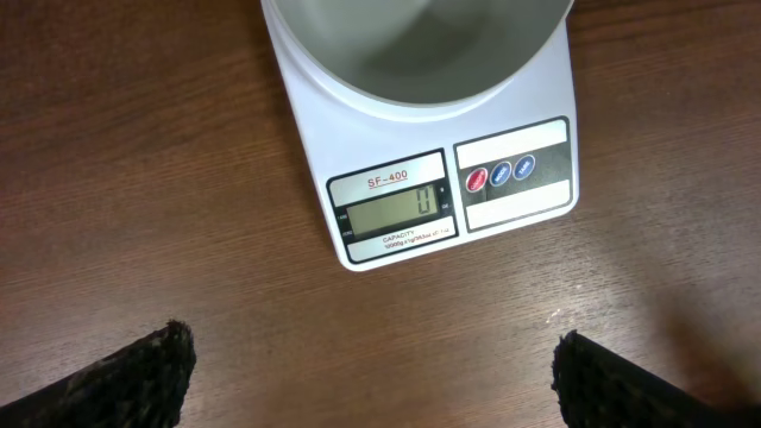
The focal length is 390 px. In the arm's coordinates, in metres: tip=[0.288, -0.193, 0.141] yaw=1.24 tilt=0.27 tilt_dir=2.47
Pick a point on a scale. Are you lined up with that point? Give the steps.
Scale: pixel (429, 184)
Going straight down, the gripper lands at: (358, 227)
Error right in the picture ~ 0.040 m
Error up in the picture ~ 0.025 m
Picture right, in the arm's axes = (cos(yaw), sin(yaw)) = (cos(1.24), sin(1.24)) = (0.325, 0.946)
Picture up, in the arm's axes = (-sin(yaw), cos(yaw)) = (-0.946, 0.325)
Move = error right * picture right + error up * picture up = 0.040 * (0.325, 0.946) + 0.025 * (-0.946, 0.325) = (-0.011, 0.046) m
Target = tip + move = (0.288, -0.193) + (-0.011, 0.046) = (0.277, -0.147) m
Length of the move = sqrt((-0.011)**2 + 0.046**2) = 0.047 m
Lined up (within 0.02 m)? 0.047 >= 0.02, so no
